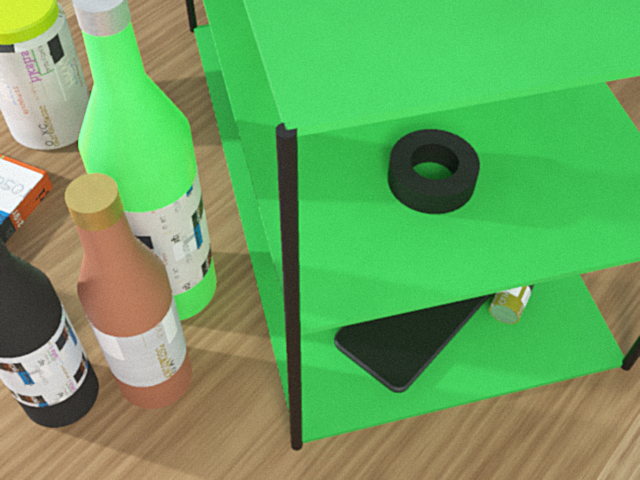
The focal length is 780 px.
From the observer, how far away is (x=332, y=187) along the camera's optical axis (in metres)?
0.526

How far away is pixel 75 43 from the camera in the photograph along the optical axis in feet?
2.870

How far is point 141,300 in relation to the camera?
50.4 cm

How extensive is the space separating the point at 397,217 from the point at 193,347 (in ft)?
0.764

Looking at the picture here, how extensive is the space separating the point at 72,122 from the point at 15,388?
0.303 meters

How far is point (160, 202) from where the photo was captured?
540mm

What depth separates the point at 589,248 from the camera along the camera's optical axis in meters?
0.499

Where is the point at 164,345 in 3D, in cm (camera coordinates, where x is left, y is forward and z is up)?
(11.1, 55.4, -7.5)

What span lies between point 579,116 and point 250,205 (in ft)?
1.013

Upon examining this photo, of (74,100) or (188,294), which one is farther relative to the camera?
(74,100)

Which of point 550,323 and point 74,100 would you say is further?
point 74,100

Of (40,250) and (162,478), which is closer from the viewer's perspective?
(162,478)

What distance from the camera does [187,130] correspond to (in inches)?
21.07

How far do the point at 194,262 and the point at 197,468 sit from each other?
0.157 meters

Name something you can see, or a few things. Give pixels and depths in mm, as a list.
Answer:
- bottle (127, 298): 498 mm

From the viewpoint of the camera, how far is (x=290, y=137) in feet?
1.052

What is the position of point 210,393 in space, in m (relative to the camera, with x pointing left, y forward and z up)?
(0.088, 0.625, -0.123)

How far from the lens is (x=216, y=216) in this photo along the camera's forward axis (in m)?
0.731
